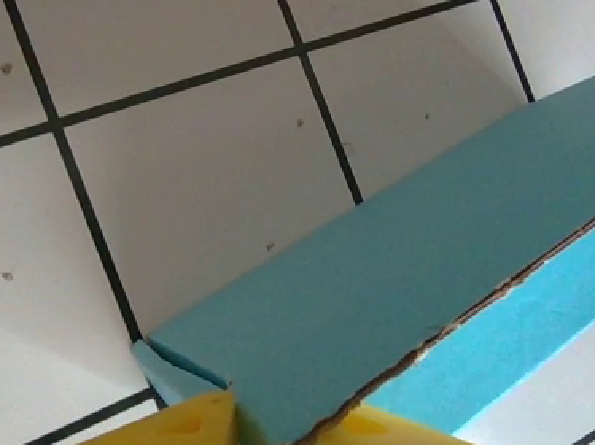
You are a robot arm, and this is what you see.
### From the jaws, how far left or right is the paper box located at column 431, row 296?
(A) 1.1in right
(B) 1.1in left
(A)

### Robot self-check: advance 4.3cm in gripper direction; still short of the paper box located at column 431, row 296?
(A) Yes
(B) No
(B)

